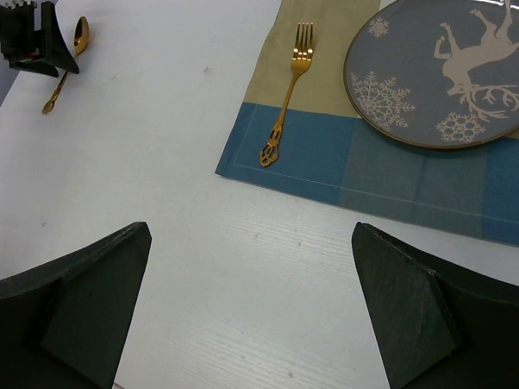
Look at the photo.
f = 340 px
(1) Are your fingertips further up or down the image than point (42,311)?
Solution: up
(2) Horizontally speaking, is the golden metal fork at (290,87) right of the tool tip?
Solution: yes
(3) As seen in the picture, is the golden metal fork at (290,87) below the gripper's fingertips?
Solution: no
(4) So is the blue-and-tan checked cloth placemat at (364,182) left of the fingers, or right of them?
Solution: right
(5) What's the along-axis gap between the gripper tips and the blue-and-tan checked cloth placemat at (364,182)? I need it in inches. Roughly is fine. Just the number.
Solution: 6
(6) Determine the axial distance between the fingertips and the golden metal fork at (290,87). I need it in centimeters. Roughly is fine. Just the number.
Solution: 30
